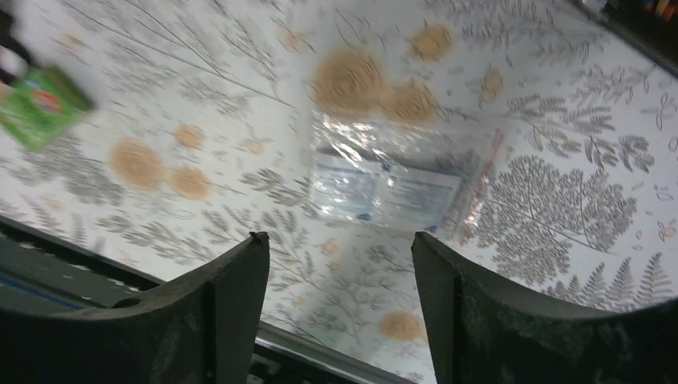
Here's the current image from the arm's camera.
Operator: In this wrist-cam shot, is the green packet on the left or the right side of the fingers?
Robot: left
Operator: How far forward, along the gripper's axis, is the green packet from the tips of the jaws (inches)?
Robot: 4.2
